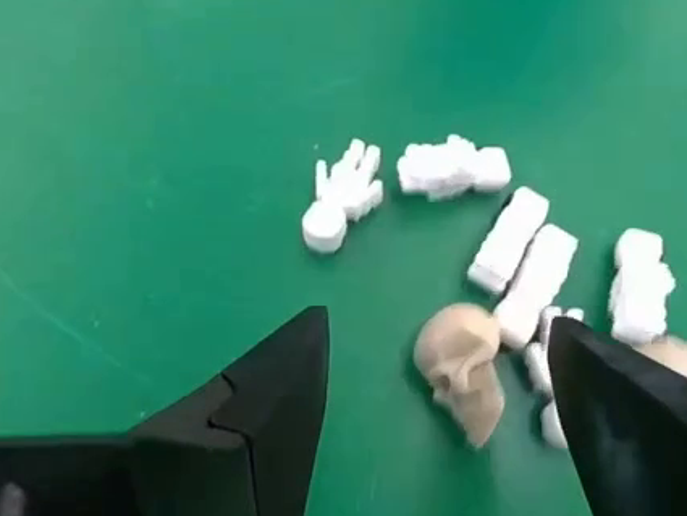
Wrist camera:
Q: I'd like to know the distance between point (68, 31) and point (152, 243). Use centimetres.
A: Approx. 9.0 centimeters
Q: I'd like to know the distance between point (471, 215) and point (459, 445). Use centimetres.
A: Approx. 6.7 centimeters
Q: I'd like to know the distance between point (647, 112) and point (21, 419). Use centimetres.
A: Approx. 21.0 centimeters
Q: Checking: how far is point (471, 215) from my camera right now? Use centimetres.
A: Approx. 15.7 centimeters
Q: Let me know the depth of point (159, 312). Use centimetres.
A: Approx. 14.1 centimeters
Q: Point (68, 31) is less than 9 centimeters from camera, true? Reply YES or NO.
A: NO
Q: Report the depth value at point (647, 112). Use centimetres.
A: Approx. 17.8 centimeters
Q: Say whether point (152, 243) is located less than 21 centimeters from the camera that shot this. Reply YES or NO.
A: YES
